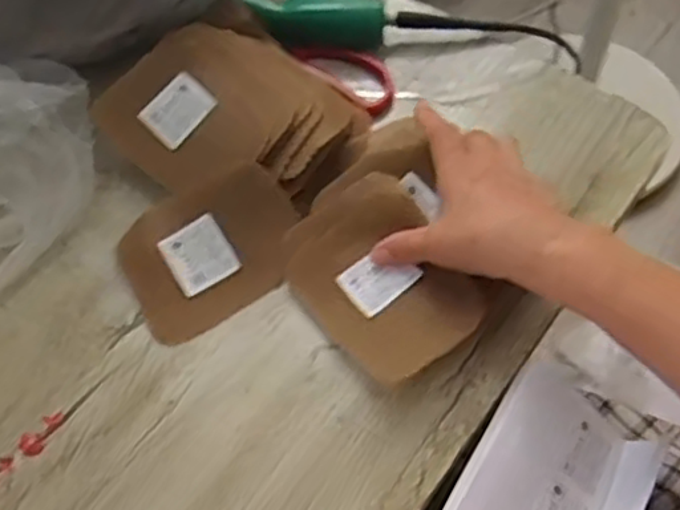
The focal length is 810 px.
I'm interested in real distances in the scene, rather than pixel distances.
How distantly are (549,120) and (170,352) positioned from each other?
341 millimetres

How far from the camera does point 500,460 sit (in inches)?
18.74

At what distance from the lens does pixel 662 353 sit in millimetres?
437

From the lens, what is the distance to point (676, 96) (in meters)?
1.375

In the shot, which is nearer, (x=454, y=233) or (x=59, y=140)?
(x=454, y=233)

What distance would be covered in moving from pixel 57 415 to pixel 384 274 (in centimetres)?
22.9

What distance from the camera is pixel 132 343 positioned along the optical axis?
547mm

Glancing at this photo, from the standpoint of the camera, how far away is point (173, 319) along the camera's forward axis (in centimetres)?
55.5

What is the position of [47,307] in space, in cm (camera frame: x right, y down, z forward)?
(-20.4, 3.6, 56.9)

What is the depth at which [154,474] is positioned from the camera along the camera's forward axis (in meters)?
0.501

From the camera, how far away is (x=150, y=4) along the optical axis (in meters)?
0.628

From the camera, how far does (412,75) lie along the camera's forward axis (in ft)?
2.206

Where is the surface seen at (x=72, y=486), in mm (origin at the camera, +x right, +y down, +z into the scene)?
(-163, 141, 497)

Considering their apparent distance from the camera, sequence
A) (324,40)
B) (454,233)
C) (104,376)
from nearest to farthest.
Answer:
(454,233), (104,376), (324,40)

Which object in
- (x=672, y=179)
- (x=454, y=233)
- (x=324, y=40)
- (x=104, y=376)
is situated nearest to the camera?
(x=454, y=233)

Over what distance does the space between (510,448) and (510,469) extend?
1.2cm

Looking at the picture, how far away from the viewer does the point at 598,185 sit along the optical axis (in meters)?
0.606

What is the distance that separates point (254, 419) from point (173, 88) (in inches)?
10.08

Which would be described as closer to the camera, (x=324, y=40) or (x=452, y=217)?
(x=452, y=217)

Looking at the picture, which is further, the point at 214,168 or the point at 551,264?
the point at 214,168

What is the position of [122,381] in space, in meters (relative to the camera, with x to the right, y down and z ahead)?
(-0.142, 0.083, 0.533)

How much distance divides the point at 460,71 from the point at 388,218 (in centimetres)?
18.8

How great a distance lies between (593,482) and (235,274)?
0.883ft
